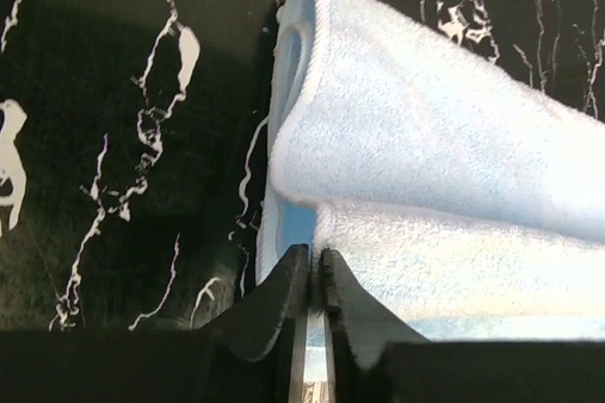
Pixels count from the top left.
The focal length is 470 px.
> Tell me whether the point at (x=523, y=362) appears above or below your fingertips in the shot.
below
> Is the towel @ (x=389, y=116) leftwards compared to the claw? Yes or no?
no
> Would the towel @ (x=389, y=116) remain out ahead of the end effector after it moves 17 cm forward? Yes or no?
no
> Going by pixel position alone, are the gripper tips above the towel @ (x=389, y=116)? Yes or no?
no
